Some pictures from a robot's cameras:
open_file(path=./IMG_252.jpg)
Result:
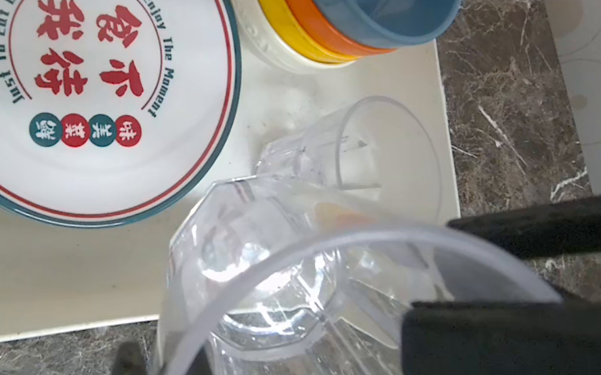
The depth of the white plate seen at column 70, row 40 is 236 mm.
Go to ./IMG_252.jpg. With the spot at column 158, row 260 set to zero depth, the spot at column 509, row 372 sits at -185 mm.
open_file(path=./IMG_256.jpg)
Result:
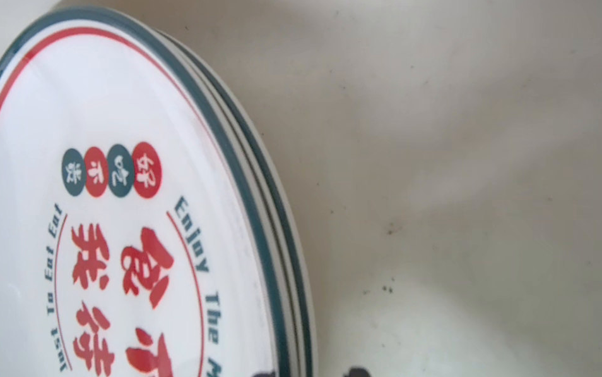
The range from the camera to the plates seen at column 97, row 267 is 171 mm.
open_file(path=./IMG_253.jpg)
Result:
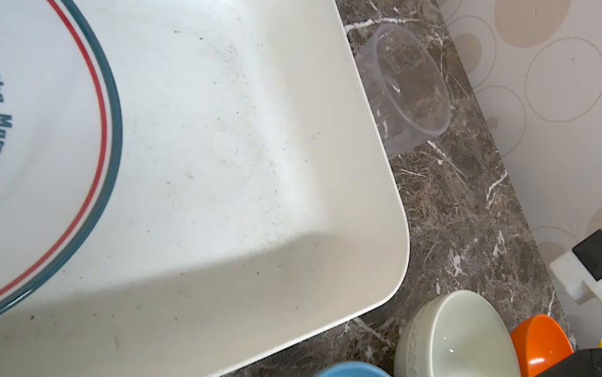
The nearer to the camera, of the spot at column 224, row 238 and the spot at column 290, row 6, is the spot at column 224, row 238.
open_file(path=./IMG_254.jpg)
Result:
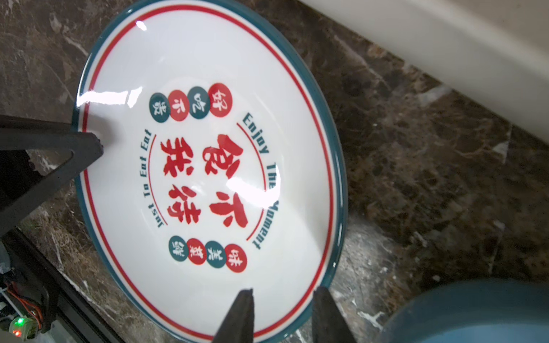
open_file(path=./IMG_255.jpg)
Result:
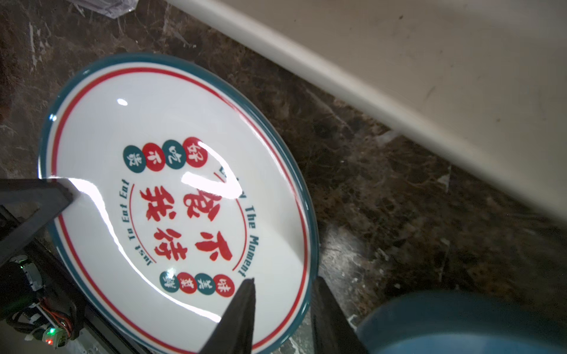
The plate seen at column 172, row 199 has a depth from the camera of 140 mm.
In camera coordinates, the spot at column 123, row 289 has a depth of 162 mm.
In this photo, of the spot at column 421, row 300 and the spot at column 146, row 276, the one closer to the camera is the spot at column 421, row 300.
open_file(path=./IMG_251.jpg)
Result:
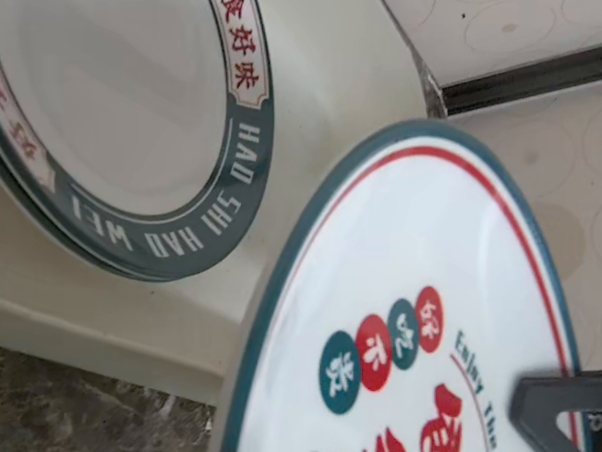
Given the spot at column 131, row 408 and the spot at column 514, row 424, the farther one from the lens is the spot at column 131, row 408.
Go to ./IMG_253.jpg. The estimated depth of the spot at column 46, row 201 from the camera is 195 mm.
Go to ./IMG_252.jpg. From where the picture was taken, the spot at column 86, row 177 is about 236 mm away.
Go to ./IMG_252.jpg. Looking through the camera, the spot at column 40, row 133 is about 222 mm away.
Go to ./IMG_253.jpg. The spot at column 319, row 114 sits 302 mm from the camera.
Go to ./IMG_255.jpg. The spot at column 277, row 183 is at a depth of 107 mm.
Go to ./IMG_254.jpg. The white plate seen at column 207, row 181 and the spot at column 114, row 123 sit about 82 mm from each other.
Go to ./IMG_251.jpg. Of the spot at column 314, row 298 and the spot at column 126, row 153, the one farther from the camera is the spot at column 126, row 153.
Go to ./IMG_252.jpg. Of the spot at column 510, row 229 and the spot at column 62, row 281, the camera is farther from the spot at column 62, row 281.
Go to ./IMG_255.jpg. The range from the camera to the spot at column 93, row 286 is 160 mm.
